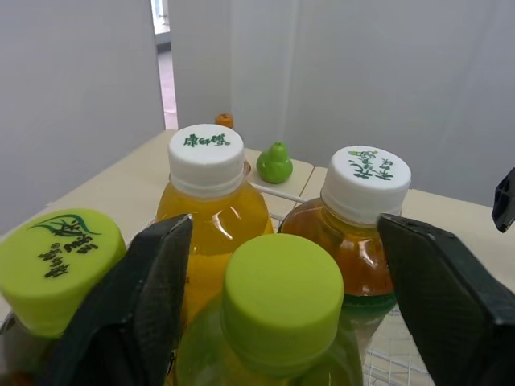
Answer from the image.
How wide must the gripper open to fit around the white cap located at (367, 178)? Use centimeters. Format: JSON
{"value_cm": 3.0}
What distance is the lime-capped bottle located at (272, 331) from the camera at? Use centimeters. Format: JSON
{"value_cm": 6.8}
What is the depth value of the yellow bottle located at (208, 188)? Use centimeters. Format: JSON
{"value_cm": 12.9}
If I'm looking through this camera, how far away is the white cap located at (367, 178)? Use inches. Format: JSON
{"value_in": 4.6}
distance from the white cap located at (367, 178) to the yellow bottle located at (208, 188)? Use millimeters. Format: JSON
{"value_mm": 62}
